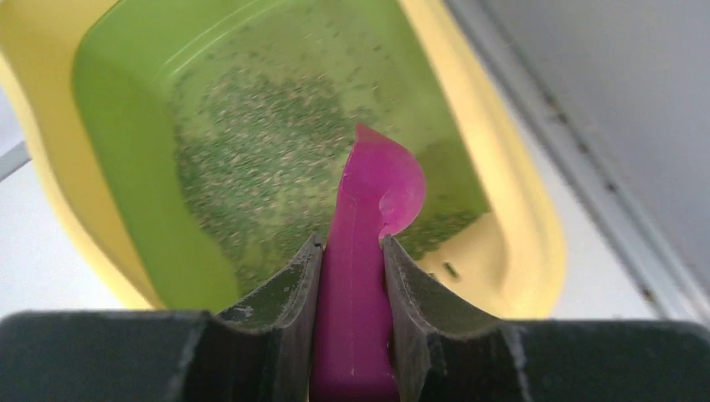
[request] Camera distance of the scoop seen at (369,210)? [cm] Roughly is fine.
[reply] about 16 centimeters
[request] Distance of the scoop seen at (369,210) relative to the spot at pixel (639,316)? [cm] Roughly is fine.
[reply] about 28 centimeters
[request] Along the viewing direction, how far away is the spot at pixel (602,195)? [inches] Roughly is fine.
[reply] about 12 inches
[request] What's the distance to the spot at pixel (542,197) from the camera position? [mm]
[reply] about 215 millimeters
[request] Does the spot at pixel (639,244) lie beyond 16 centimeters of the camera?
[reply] yep
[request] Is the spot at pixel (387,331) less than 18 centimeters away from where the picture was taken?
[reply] yep
